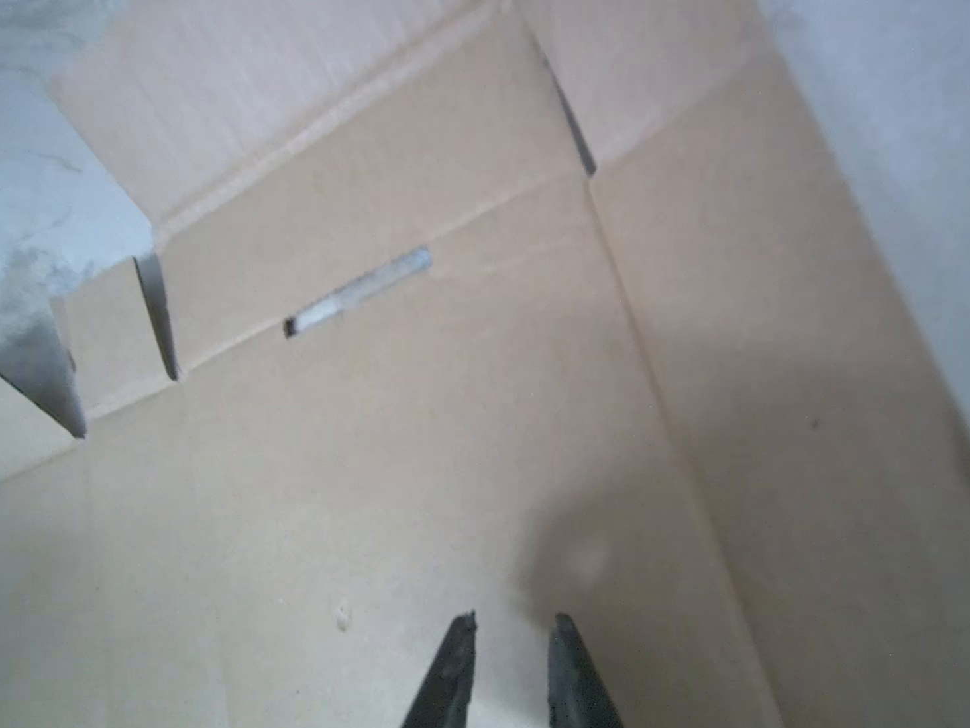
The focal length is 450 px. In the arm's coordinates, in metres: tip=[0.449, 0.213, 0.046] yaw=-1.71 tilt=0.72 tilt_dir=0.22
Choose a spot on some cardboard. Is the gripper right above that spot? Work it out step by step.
Cardboard: at (631, 424)
Where the gripper would land: (535, 614)
Offset right in the picture ~ 0.027 m
Offset up in the picture ~ 0.046 m
Picture right, in the arm's axes = (cos(yaw), sin(yaw)) = (cos(-1.71), sin(-1.71)) = (-0.139, -0.990)
Picture up, in the arm's axes = (-sin(yaw), cos(yaw)) = (0.990, -0.139)
Move = offset right * picture right + offset up * picture up = 0.027 * (-0.139, -0.990) + 0.046 * (0.990, -0.139) = (0.042, -0.033) m
Goal = tip + move = (0.449, 0.213) + (0.042, -0.033) = (0.491, 0.180) m
Distance to move = sqrt(0.042**2 + (-0.033)**2) = 0.053 m
Lined up (within 0.02 m)? 0.053 >= 0.02, so no
